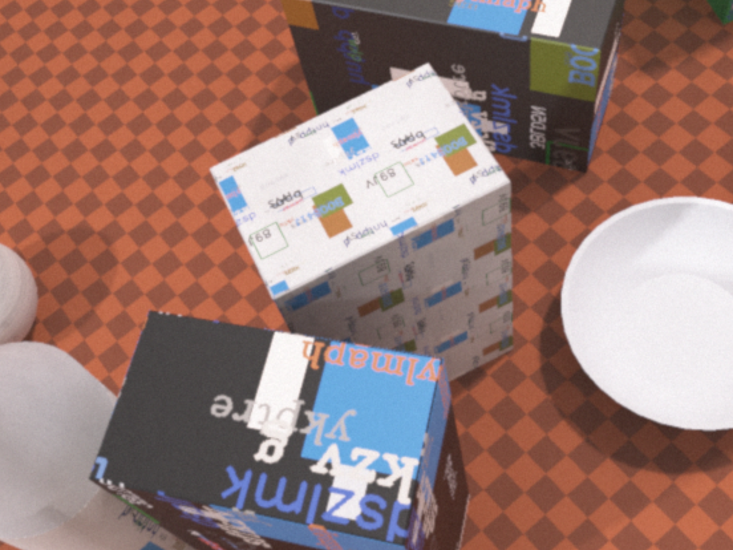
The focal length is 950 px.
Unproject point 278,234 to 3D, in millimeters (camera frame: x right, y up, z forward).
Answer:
(-32, 15, 342)

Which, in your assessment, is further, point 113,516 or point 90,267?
point 90,267

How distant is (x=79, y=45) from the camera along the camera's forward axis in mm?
616

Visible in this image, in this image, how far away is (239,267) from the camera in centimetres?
52.2

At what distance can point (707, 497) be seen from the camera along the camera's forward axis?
0.432m

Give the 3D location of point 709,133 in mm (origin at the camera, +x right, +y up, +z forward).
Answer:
(187, 77, 518)

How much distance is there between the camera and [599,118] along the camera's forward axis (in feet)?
1.664

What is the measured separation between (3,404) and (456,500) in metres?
0.183

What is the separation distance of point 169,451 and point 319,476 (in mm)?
49

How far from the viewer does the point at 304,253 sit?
33.7 cm

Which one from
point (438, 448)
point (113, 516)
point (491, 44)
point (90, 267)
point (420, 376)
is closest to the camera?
point (420, 376)

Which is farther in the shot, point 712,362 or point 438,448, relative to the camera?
point 712,362

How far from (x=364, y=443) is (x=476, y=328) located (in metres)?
0.160

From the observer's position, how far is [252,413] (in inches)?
11.58

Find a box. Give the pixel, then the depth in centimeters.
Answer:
(290, 455), 28.6 centimeters

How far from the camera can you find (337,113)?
0.363 m

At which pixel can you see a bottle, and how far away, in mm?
(35,461), 318 mm

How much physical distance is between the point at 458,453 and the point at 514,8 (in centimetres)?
21.1

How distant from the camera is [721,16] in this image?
0.547m
